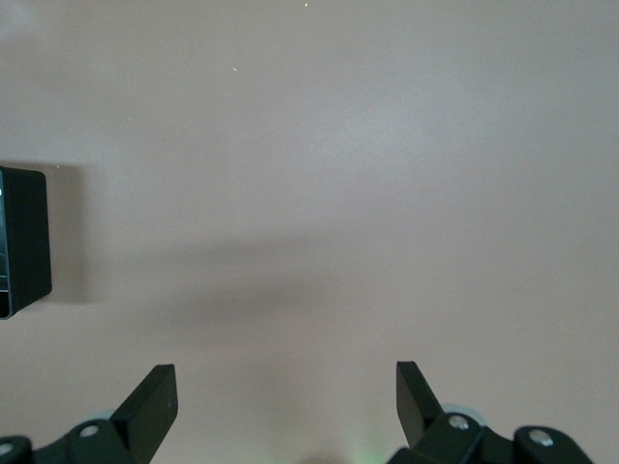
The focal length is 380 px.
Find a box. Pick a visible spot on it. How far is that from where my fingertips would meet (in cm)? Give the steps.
Where the fingertips would meet: at (287, 369), depth ≈ 16.4 cm
Box: at (21, 242), depth ≈ 58.7 cm
Forward = object depth - fingertip depth = 58.7 - 16.4 = 42.3 cm
Right of the fingertips ≈ -44.9 cm
Down from the fingertips ≈ -4.6 cm
Total distance = √(forward² + right² + down²) = √(42.3² + (-44.9)² + (-4.6)²) = 61.9 cm
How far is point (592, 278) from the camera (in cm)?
63.7
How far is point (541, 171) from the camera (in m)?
0.61
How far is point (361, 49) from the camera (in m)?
0.60
